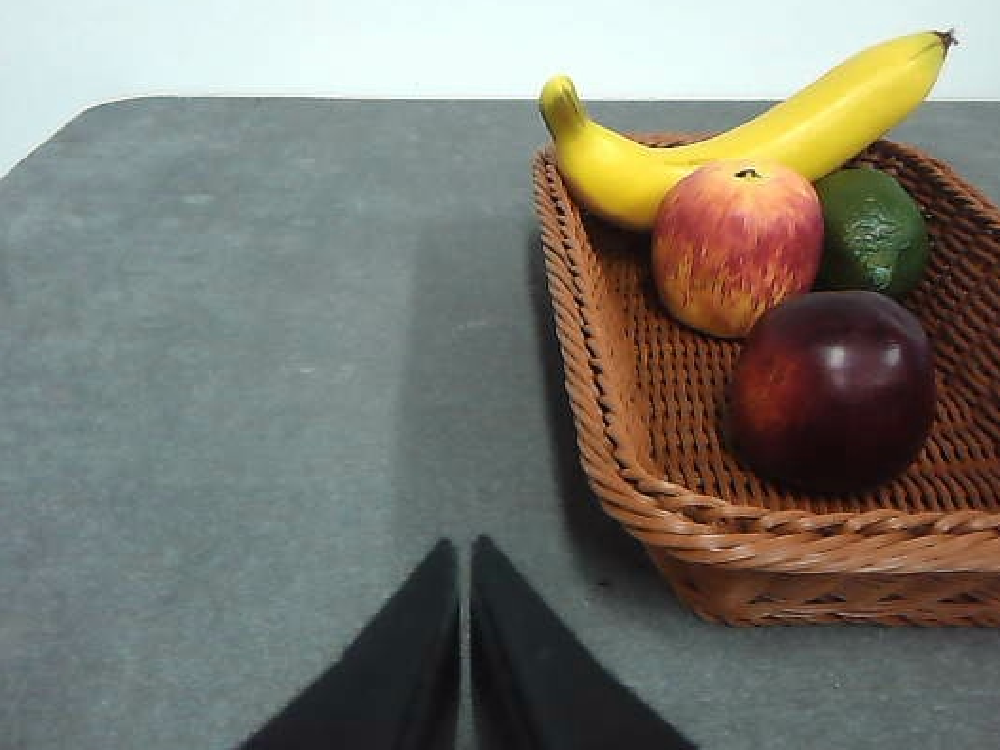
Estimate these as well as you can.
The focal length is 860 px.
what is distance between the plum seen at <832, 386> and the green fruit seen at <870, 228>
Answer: Approx. 0.133 m
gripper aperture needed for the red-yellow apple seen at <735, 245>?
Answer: Approx. 0.068 m
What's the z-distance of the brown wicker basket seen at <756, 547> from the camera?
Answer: Approx. 0.205 m
